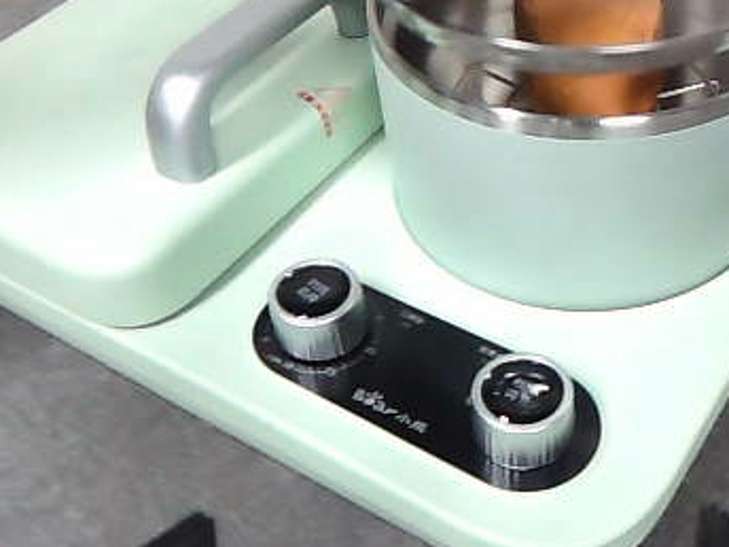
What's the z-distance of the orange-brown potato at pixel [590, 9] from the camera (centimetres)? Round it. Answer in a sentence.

I'd estimate 33 cm.

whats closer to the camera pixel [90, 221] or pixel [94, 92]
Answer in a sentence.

Pixel [90, 221] is closest.

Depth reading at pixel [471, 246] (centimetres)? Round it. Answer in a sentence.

I'd say 35 cm.

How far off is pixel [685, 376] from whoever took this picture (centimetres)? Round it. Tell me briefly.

Looks like 32 cm.

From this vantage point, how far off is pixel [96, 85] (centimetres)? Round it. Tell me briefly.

Maybe 42 cm.

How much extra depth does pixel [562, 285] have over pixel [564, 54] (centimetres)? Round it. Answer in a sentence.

Pixel [562, 285] is 5 cm farther back.

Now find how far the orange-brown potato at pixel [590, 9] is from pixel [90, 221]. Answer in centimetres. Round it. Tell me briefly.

Close to 19 cm.

